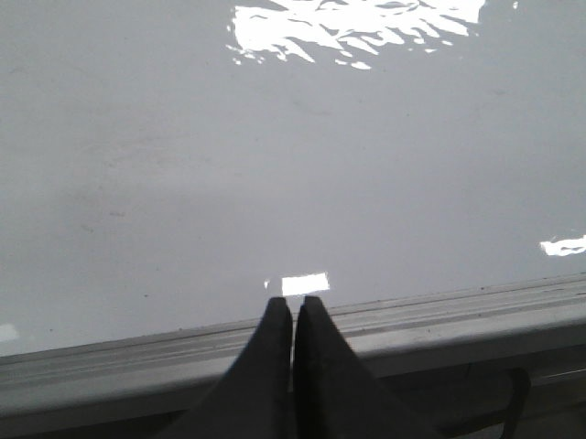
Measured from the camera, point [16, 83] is 18.7 cm away.
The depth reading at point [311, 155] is 20.3 cm.
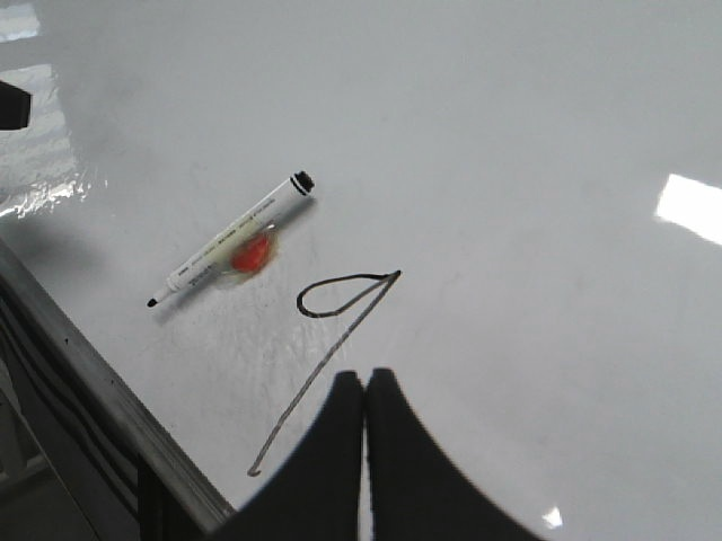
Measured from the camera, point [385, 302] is 32.2 cm away.
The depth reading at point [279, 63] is 43.3 cm.
